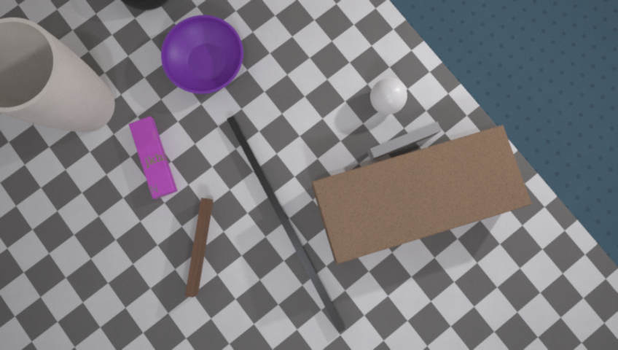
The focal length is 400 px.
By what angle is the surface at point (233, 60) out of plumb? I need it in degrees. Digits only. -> 52
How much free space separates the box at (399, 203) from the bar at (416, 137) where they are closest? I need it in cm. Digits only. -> 0.8
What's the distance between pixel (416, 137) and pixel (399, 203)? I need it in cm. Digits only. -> 8.4
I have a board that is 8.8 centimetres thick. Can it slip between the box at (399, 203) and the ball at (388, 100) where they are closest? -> No.
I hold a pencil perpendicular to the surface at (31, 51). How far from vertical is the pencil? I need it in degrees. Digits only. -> 87
